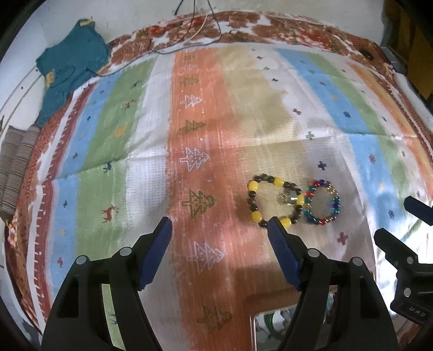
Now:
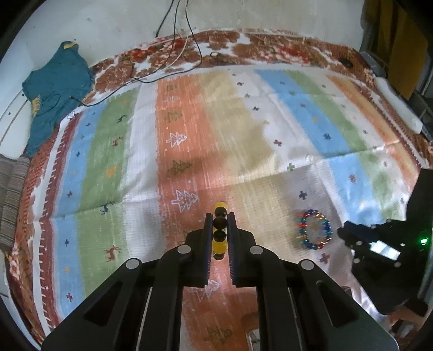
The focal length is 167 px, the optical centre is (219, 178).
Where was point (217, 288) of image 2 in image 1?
[221, 259]
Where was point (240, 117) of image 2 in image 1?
[259, 85]
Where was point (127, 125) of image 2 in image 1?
[141, 89]
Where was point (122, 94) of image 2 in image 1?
[138, 64]
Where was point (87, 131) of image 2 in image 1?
[100, 97]
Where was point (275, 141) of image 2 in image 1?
[294, 109]
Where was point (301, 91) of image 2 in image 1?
[321, 71]
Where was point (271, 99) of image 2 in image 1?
[290, 73]
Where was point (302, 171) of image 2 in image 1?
[322, 141]
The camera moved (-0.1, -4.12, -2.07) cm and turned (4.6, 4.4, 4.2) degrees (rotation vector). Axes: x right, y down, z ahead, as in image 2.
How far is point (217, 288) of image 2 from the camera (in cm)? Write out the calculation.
In image 1: (221, 259)
Lens distortion: too large to triangulate
Depth: about 19.0 cm
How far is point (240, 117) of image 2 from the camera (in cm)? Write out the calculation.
In image 1: (259, 85)
Lens distortion: too large to triangulate
Depth: about 34.6 cm
